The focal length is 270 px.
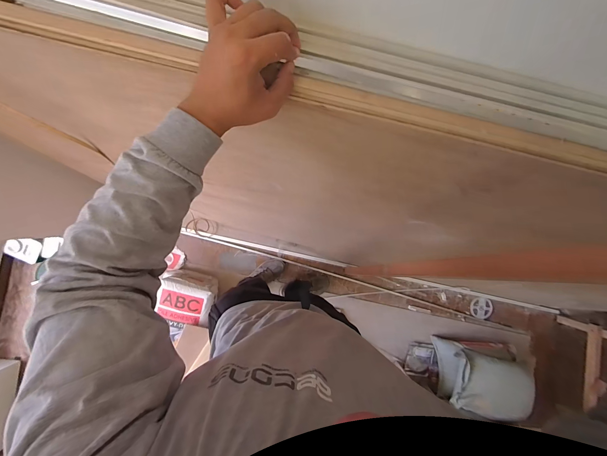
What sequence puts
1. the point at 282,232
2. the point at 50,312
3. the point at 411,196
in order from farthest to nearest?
the point at 282,232
the point at 411,196
the point at 50,312

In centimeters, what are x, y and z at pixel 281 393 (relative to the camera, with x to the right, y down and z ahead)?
(-2.2, 16.3, 27.1)

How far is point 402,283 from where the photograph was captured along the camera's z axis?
151.5 centimetres

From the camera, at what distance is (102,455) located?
18.7 centimetres

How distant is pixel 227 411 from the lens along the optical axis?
0.240 meters

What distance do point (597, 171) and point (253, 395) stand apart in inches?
20.12

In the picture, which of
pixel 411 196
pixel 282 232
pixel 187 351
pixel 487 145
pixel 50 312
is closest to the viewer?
pixel 50 312

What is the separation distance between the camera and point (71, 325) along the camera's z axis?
249 millimetres

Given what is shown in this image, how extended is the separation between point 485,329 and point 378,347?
1.973 ft

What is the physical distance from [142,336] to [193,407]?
82mm

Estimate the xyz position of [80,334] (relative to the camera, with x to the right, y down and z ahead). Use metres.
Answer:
(-0.197, 0.095, 0.243)

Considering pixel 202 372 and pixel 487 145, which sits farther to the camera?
pixel 487 145

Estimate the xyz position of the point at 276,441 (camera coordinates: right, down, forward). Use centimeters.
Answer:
(-2.2, 17.0, 21.9)

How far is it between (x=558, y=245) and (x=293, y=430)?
60.5cm

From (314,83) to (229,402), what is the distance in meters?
0.361

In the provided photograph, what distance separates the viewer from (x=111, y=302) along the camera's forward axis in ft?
0.873

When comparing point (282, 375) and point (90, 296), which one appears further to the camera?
point (282, 375)

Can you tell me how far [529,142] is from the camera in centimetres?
35.3

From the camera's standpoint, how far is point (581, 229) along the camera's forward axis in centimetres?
46.2

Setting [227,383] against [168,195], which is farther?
[168,195]

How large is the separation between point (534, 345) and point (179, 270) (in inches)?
79.02

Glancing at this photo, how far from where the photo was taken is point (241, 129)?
45.3 cm

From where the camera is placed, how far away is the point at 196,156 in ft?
1.024
